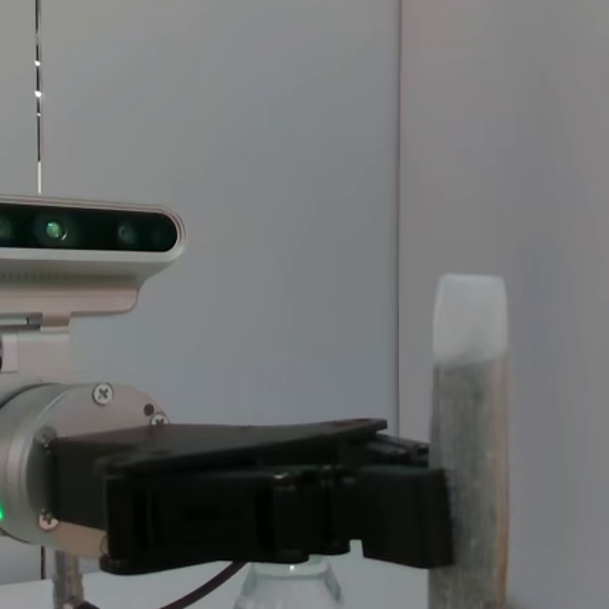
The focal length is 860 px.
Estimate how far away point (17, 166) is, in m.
0.791
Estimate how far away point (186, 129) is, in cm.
84.8
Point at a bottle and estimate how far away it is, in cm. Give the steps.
Pixel: (303, 592)
Edge pixels: (243, 589), (339, 589)
Apparent span = 339 − 243 = 96 px
Real span ≈ 4.5 cm
Depth = focal length × real span ÷ apparent span = 860 × 4.5 ÷ 96 = 40.3 cm
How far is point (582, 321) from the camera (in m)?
0.645
